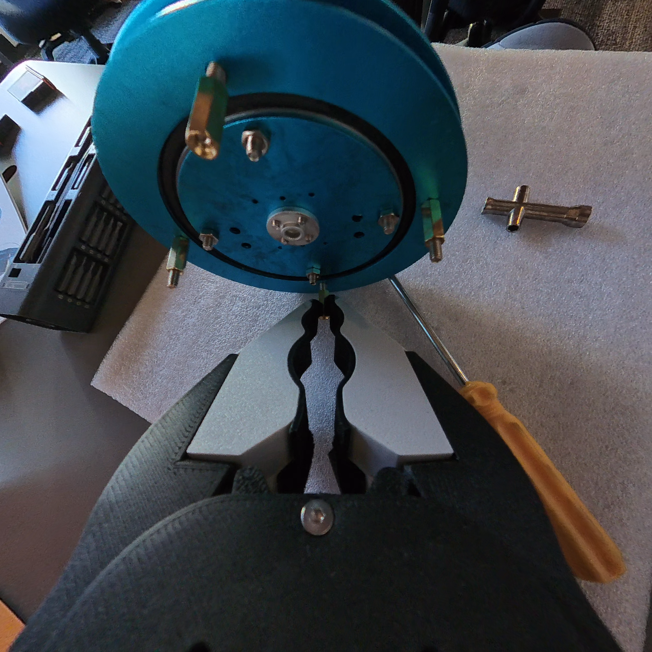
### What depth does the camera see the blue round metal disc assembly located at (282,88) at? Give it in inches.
approx. 2.5 inches

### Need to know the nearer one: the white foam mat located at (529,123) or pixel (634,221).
pixel (634,221)

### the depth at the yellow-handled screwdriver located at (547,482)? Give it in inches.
approx. 3.9 inches

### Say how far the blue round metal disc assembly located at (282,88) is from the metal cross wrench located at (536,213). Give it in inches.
approx. 5.5 inches

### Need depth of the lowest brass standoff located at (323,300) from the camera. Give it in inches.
approx. 5.2 inches

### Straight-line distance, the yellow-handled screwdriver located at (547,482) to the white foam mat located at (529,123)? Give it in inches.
approx. 7.6 inches

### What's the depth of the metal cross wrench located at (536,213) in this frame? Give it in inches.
approx. 5.5 inches

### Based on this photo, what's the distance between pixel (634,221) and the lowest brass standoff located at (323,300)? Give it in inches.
approx. 6.2 inches

